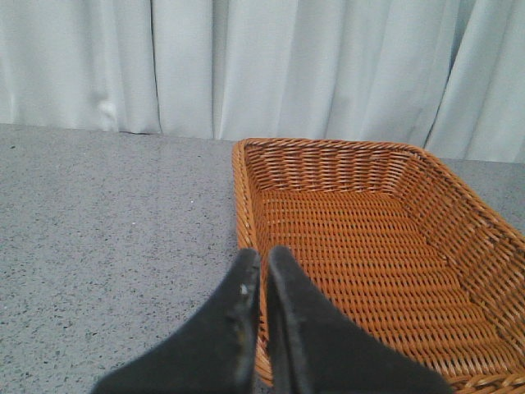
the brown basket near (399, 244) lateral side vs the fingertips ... right
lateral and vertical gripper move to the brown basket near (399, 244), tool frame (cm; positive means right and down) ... (14.3, 13.3)
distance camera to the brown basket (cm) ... 41.3
